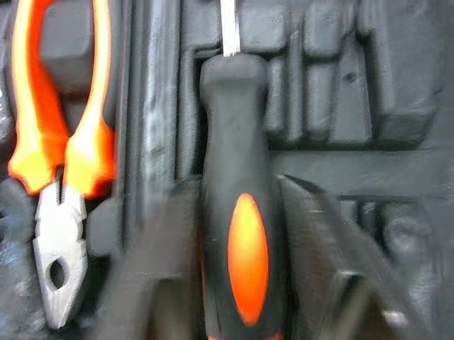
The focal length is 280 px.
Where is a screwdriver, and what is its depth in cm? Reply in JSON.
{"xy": [243, 256], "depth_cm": 7.2}
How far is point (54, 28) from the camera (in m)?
0.115
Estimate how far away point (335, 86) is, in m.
0.101
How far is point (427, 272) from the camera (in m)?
0.088
